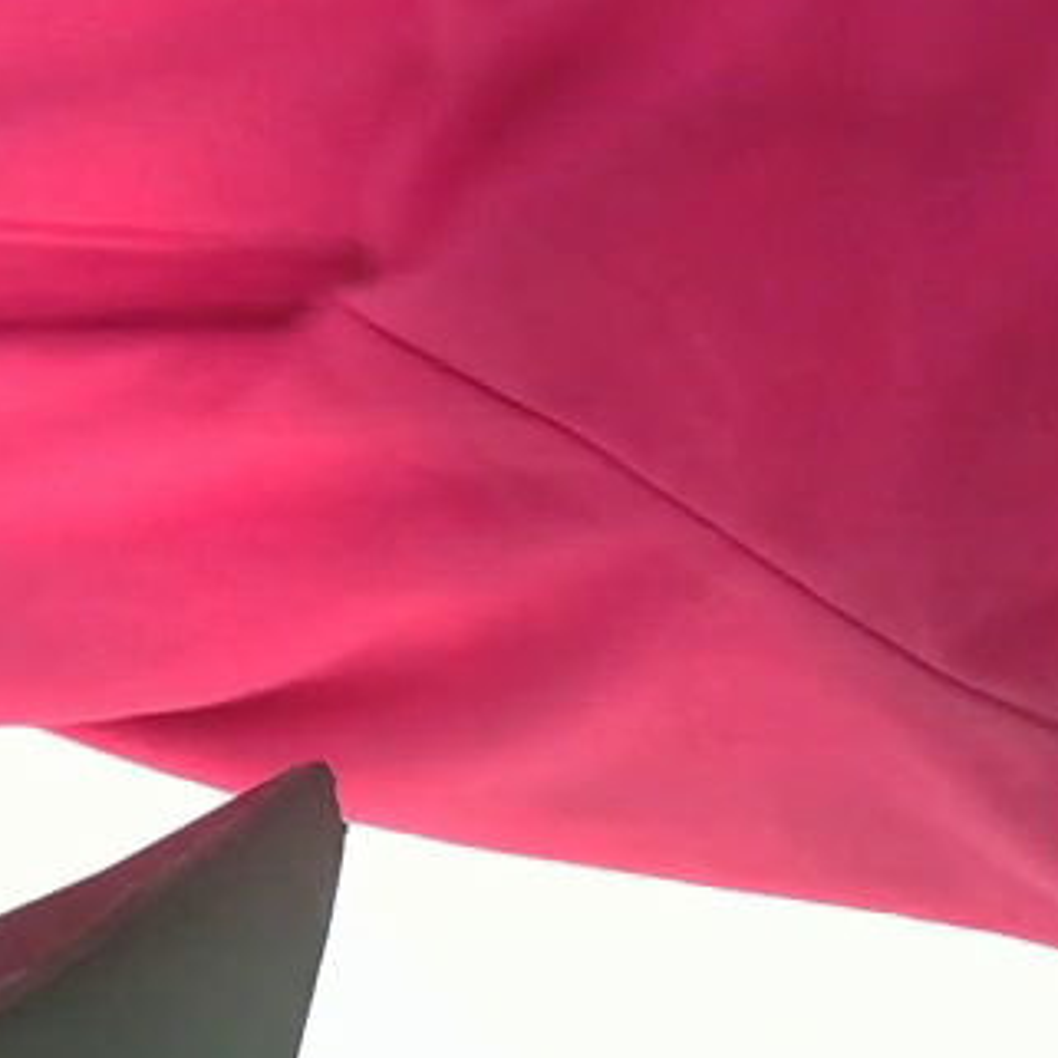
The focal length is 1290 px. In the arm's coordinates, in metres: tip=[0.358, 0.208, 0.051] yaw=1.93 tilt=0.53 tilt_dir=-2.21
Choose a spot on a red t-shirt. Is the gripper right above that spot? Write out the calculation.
Red t-shirt: at (680, 351)
Where the gripper would land: (780, 677)
Error right in the image ≈ -0.012 m
Error up in the image ≈ 0.044 m
Image right, in the arm's axes = (cos(yaw), sin(yaw)) = (cos(1.93), sin(1.93)) = (-0.352, 0.936)
Image up, in the arm's axes = (-sin(yaw), cos(yaw)) = (-0.936, -0.352)
Move = error right × image right + error up × image up = -0.012 × (-0.352, 0.936) + 0.044 × (-0.936, -0.352) = (-0.037, -0.027) m
Goal = tip + move = (0.358, 0.208) + (-0.037, -0.027) = (0.321, 0.181) m
Length of the move = √((-0.037)² + (-0.027)²) = 0.046 m
Lined up (within 0.02 m)? 0.046 ≥ 0.02, so no
